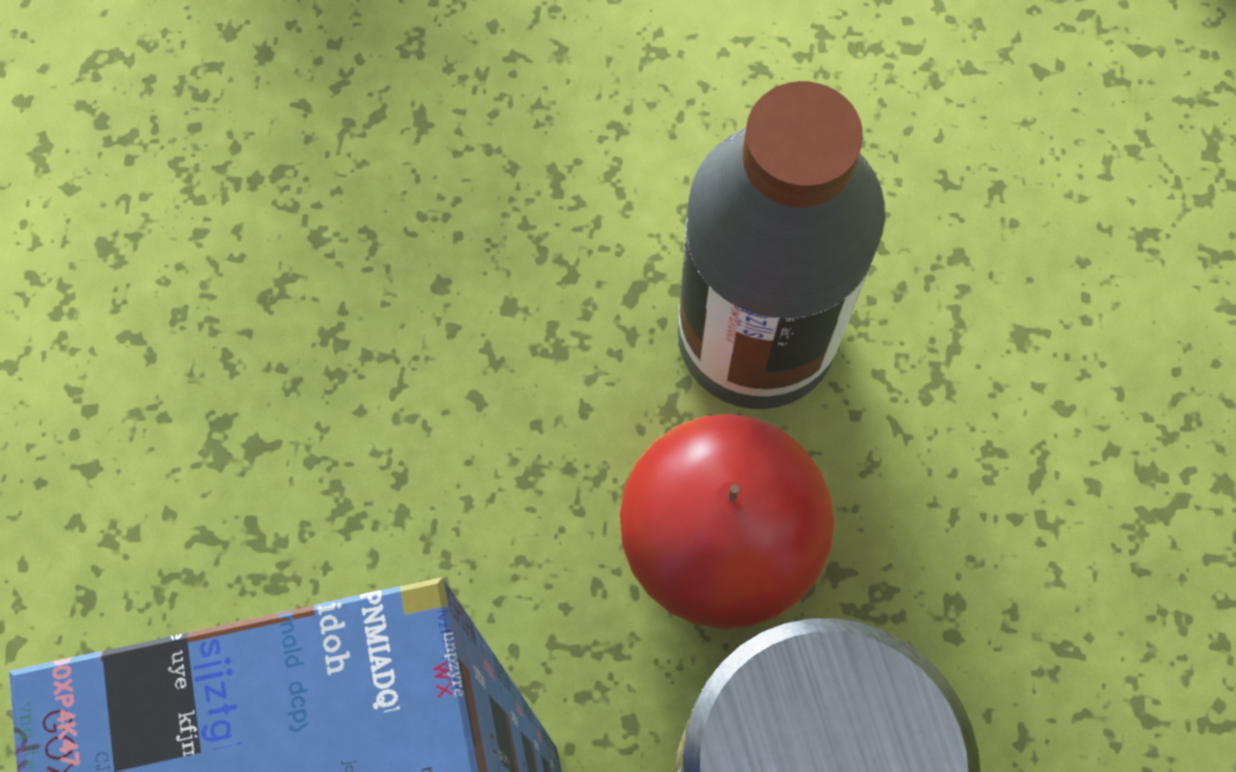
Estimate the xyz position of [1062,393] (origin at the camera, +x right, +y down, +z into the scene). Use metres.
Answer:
(0.155, 0.003, 0.497)

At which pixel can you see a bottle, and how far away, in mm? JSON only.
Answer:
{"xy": [777, 247], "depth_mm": 387}

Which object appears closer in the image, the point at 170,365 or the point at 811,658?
the point at 811,658

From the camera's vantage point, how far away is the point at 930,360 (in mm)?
501

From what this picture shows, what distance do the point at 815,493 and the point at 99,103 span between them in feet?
1.011

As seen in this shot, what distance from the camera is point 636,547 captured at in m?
0.435

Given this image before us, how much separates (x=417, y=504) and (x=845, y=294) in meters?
0.167

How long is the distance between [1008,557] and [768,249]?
159mm

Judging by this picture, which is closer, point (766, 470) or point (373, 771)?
point (373, 771)

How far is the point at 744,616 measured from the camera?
17.03 inches

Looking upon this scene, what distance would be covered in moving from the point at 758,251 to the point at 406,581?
174 millimetres

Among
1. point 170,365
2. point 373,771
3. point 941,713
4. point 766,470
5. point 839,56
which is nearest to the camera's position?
point 373,771

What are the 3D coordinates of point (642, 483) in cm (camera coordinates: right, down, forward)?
(0.8, 3.0, 43.6)

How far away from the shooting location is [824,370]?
0.485 m

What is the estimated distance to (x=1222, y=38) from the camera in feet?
1.774

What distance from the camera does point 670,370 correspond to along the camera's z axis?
1.643 feet

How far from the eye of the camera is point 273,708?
179 millimetres

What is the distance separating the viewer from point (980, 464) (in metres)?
0.489
